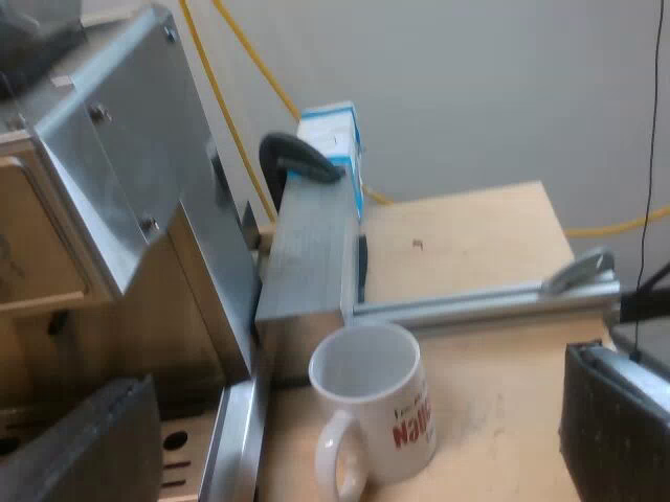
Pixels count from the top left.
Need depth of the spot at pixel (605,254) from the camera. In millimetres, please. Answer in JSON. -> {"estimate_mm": 571}
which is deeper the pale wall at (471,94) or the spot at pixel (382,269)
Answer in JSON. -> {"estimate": "pale wall at (471,94)"}
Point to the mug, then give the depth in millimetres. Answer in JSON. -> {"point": [377, 418], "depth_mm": 429}
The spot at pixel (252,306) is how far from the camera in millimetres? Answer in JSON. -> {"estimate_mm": 558}
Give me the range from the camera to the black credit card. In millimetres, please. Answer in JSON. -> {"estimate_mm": null}
